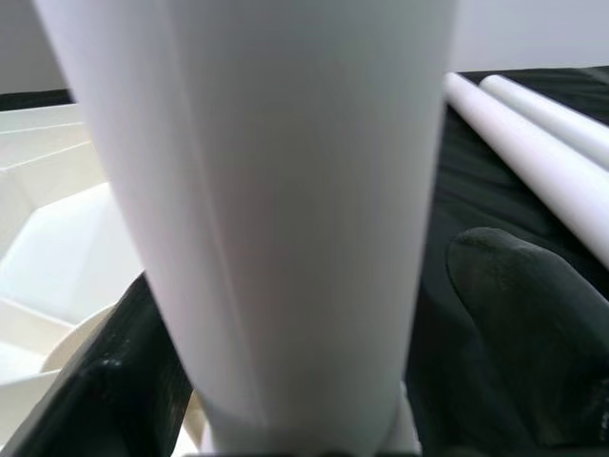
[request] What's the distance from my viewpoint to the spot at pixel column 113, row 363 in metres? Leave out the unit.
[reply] 0.06
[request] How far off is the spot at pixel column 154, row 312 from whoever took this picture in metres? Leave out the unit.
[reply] 0.07
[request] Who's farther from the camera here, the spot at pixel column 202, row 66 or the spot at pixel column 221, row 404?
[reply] spot at pixel column 221, row 404
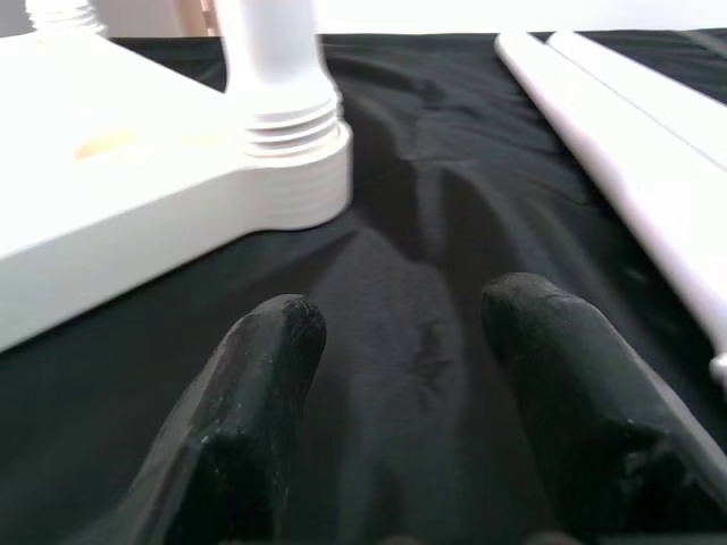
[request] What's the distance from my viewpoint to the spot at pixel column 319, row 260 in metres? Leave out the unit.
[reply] 0.19
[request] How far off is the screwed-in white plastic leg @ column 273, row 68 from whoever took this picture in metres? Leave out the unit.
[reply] 0.16
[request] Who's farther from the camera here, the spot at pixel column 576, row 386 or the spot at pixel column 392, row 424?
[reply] spot at pixel column 392, row 424
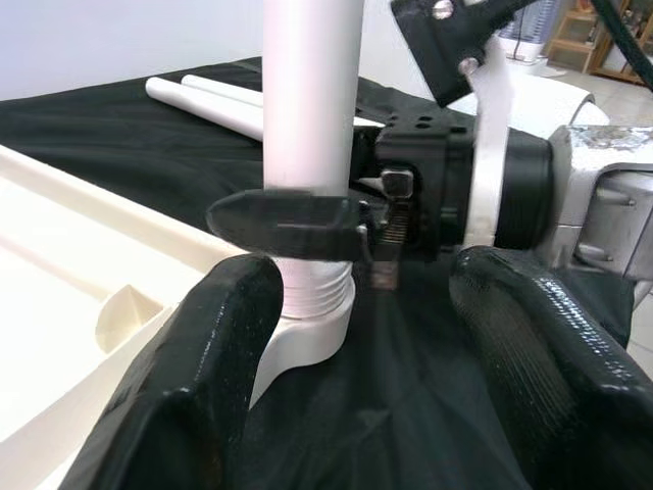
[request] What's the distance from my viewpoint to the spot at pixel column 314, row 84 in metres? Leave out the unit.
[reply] 0.15
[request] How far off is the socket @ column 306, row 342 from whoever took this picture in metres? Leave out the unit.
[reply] 0.21
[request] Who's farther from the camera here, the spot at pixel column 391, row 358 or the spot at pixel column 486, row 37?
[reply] spot at pixel column 391, row 358
